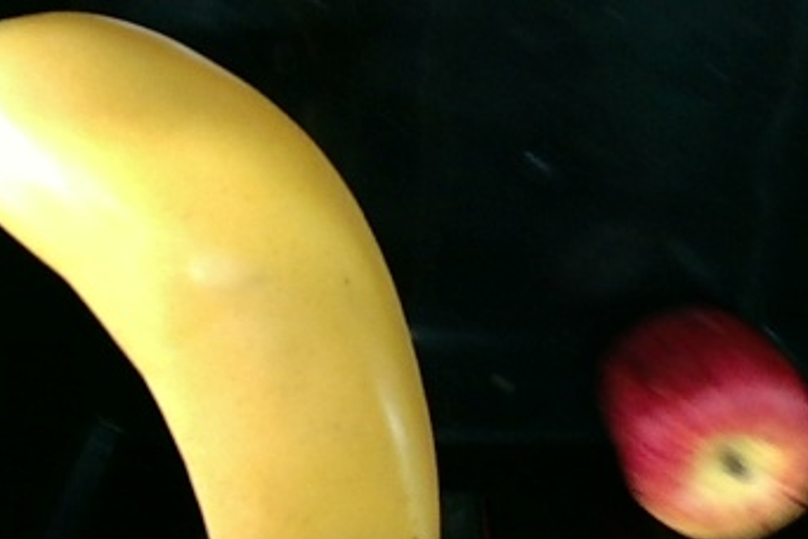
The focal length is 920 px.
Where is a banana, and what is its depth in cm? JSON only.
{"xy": [190, 211], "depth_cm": 12.0}
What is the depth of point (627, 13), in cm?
29.7
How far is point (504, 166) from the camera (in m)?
0.314
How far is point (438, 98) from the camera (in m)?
0.302
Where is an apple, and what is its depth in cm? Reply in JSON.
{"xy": [714, 419], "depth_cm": 29.6}
